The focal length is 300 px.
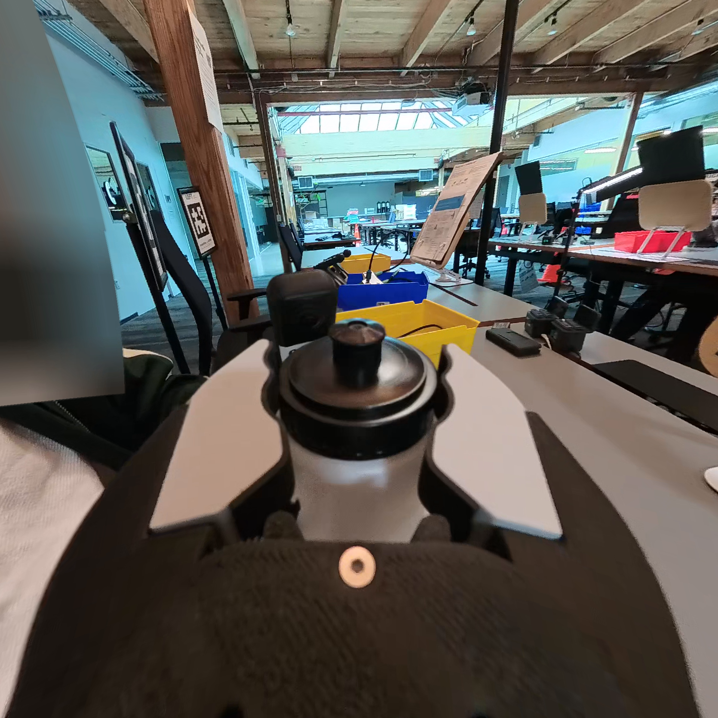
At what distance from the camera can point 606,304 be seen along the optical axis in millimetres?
2246

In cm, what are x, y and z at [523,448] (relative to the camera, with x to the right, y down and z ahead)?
(4.3, 2.3, 7.8)

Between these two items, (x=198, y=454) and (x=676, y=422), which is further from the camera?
(x=676, y=422)

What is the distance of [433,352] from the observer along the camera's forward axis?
0.58 m

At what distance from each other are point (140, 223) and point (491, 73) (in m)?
6.65

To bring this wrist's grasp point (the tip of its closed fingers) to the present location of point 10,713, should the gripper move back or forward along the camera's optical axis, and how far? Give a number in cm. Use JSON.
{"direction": "back", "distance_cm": 10.6}

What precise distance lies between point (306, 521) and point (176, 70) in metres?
2.00

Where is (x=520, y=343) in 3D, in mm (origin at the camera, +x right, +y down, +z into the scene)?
(367, -35, 683)

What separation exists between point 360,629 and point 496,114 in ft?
6.15

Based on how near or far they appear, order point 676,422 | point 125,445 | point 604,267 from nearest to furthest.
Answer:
point 125,445 < point 676,422 < point 604,267

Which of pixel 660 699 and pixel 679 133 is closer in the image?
pixel 660 699

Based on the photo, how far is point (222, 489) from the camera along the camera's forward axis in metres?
0.07

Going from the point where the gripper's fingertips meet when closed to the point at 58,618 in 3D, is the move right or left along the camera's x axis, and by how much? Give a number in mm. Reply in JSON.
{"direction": "left", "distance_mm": 47}

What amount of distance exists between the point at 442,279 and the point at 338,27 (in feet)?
14.65

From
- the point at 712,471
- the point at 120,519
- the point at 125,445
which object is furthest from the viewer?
the point at 712,471

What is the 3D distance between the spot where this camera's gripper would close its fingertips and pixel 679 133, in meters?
2.10

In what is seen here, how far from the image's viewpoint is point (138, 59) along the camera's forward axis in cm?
434.5

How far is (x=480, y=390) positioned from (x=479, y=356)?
0.63 meters

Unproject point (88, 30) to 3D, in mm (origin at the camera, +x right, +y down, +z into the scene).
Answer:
(-3217, -3897, 3577)

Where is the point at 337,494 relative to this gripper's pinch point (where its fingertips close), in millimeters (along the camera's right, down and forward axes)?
(-26, 173, 223)

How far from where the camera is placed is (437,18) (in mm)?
3685

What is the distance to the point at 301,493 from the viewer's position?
0.37m

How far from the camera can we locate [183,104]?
144.1 centimetres

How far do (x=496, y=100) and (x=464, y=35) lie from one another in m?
4.88

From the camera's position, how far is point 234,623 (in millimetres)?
44

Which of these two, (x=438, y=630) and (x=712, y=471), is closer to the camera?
(x=438, y=630)

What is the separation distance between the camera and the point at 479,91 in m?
4.96
